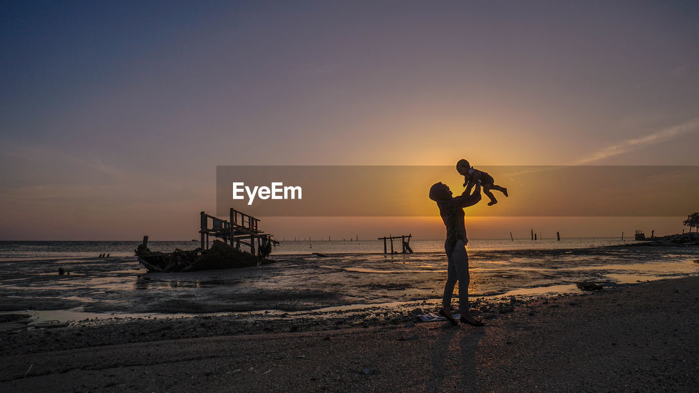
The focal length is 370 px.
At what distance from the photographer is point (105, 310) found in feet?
31.8

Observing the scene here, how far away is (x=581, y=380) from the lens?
336 centimetres

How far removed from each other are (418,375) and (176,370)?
2534mm

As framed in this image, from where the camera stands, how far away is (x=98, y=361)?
4.41m

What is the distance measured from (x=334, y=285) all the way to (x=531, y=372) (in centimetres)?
1154

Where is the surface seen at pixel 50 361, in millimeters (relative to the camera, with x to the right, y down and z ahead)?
(-3618, 2010, 4464)

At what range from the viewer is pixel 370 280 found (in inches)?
664

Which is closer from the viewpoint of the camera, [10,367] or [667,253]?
[10,367]

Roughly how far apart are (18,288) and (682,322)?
2039 centimetres

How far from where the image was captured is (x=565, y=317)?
6.19 metres

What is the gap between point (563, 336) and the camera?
15.9ft

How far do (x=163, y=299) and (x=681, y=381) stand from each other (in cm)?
1230

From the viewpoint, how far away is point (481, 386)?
10.8ft

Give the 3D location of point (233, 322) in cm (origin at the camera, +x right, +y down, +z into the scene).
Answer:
(-236, 256, 756)

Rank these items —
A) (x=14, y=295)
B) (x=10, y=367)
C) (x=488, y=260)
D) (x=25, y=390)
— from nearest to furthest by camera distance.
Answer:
(x=25, y=390), (x=10, y=367), (x=14, y=295), (x=488, y=260)

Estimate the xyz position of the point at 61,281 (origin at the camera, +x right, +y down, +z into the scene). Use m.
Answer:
(-13.81, 4.12, 17.60)

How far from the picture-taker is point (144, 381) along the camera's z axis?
3641 millimetres

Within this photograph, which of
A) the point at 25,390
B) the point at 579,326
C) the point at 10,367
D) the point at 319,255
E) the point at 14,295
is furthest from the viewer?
the point at 319,255

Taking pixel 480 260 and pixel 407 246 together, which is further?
pixel 407 246

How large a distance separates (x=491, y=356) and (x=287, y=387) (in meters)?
2.24

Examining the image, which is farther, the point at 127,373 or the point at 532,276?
the point at 532,276

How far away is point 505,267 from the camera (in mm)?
22739

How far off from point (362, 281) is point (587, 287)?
26.6ft
